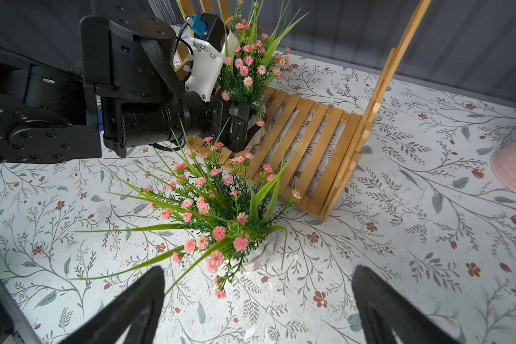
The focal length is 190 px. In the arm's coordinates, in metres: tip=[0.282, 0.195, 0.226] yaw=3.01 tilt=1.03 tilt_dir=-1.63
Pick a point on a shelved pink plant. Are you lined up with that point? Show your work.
Shelved pink plant: pixel (251, 66)
Going straight down, the gripper lands at: (280, 294)
Offset right in the image: about -0.027 m
Offset up in the image: about 0.250 m
Image right, in the arm's axes = (cos(yaw), sin(yaw)) = (cos(3.01), sin(3.01)) = (-0.991, 0.131)
Image up, in the arm's axes = (-sin(yaw), cos(yaw)) = (-0.131, -0.991)
Move = offset right * image right + offset up * image up = -0.027 * (-0.991, 0.131) + 0.250 * (-0.131, -0.991) = (-0.006, -0.251) m
Target = tip + move = (0.282, 0.195) + (-0.006, -0.251) = (0.276, -0.056) m
Distance to move = sqrt((-0.006)^2 + (-0.251)^2) = 0.251 m
Lined up (within 0.02 m)? 0.251 >= 0.02, so no
